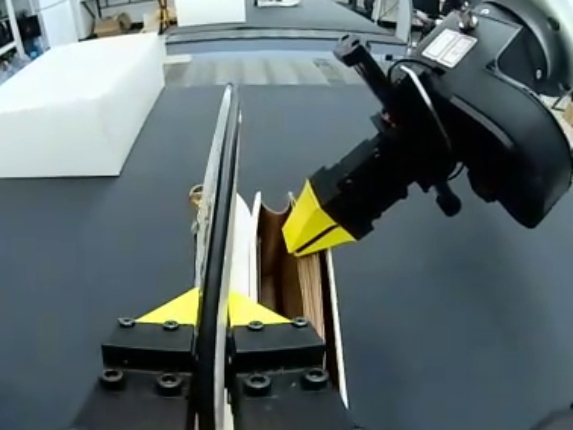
(1) In this image, is the plain white block seen at (76, 106) over 30 cm away from the camera?
Solution: yes
(2) Is it the case that the point at (2, 24) is closer to the camera than the point at (458, 108)?
Solution: no
(3) Is the camera closer to the point at (137, 55) than to the point at (21, 300)?
Solution: no
(4) What is the depth value of the point at (337, 21)? (in cm) Tell me briefly.
Solution: Maybe 136.6 cm.
